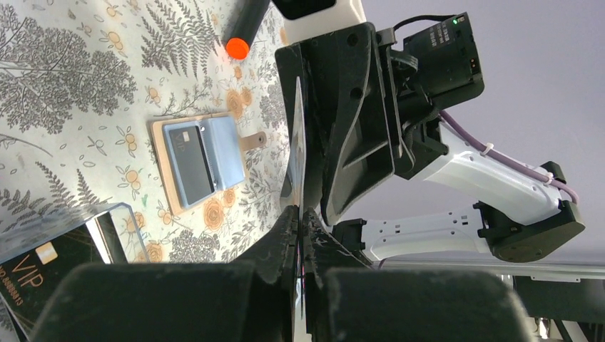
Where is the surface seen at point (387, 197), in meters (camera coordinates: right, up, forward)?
(0.241, -0.068, 0.885)

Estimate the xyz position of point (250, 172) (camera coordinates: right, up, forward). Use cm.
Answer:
(-8.6, 0.2, 49.1)

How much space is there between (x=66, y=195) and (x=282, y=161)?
0.398 meters

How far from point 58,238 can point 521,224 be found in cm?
48.5

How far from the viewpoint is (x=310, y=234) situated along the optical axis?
10.3 cm

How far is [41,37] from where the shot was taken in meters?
0.232

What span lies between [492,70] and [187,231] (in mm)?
722

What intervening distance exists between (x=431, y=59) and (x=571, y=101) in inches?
24.96

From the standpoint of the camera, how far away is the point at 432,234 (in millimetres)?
484

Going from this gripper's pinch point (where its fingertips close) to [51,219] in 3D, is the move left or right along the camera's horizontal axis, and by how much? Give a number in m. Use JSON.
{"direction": "left", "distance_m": 0.182}

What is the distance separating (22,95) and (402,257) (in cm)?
81.0

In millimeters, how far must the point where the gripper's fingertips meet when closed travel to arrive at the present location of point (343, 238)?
437

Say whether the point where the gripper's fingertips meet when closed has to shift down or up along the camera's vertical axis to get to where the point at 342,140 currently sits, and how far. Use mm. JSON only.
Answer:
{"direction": "up", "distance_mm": 38}

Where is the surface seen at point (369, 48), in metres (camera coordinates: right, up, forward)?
(0.039, 0.075, 0.182)

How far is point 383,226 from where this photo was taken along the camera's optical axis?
1.772 ft

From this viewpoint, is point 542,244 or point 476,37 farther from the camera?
point 476,37

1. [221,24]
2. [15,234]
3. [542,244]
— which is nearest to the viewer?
[15,234]

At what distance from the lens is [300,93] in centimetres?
19.3

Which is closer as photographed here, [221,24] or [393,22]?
[221,24]

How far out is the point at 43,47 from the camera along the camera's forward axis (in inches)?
9.14

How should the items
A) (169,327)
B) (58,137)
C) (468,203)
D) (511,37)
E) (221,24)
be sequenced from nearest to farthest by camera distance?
1. (169,327)
2. (58,137)
3. (221,24)
4. (511,37)
5. (468,203)

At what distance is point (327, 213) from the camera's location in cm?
16.4

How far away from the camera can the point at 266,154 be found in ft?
1.792

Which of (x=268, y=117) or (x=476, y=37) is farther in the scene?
(x=476, y=37)

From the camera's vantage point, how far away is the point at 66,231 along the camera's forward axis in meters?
0.197

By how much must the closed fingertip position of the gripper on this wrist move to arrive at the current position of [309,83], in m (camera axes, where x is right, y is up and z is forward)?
(0.006, 0.079, 0.054)

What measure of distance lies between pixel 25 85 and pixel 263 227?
360mm
